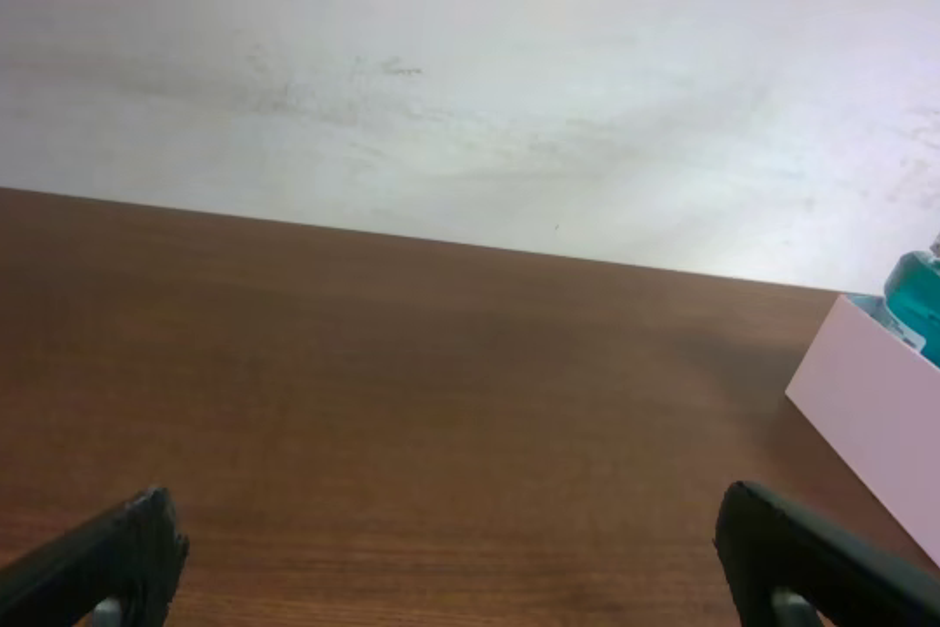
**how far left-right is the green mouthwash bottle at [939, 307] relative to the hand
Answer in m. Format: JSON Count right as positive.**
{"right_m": 0.299}

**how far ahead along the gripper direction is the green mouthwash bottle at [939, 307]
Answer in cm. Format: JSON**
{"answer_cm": 24.3}

